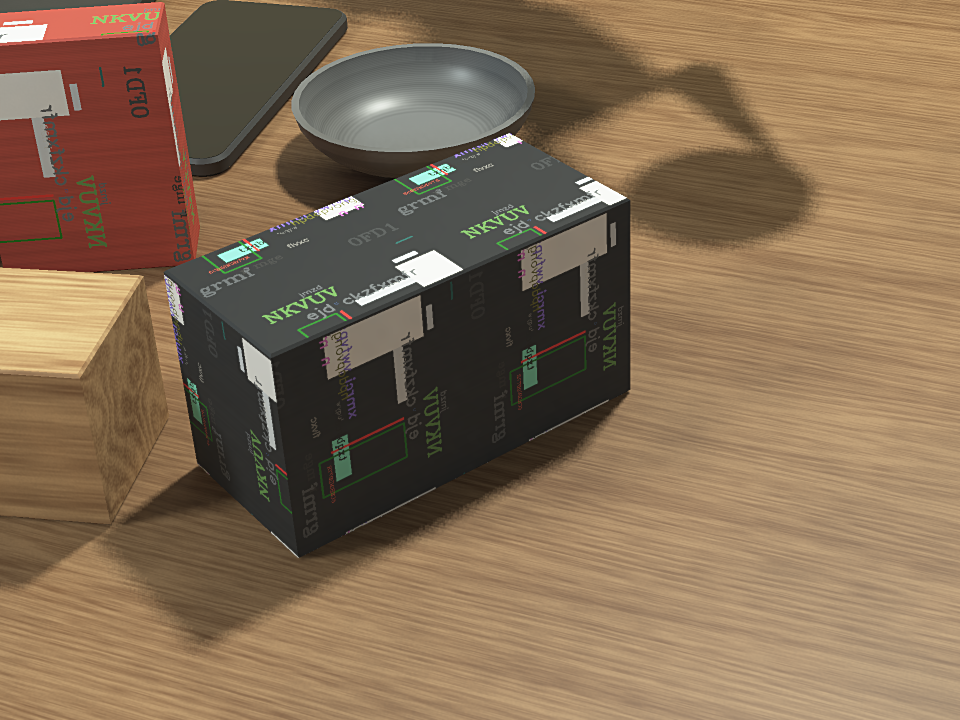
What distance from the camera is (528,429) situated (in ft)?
1.835

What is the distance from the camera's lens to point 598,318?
557mm

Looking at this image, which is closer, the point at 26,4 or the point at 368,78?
the point at 368,78

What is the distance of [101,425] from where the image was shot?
1.725 ft

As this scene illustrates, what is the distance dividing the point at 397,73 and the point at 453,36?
0.075 metres

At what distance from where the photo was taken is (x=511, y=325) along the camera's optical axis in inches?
21.02

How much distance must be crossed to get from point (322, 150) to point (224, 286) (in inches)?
7.67

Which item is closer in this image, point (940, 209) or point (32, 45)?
point (32, 45)

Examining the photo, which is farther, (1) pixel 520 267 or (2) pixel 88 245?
(2) pixel 88 245

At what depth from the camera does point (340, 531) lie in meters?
0.527

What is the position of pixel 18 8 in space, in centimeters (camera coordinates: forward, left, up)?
(84.2, 21.8, 16.6)

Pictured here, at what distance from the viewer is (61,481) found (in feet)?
1.743

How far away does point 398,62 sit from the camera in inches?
29.71

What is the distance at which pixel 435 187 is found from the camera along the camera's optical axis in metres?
0.553

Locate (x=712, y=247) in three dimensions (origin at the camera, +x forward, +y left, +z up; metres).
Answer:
(0.655, -0.085, 0.041)

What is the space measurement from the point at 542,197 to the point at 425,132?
0.198 m

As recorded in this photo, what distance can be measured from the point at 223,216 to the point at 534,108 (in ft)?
0.483
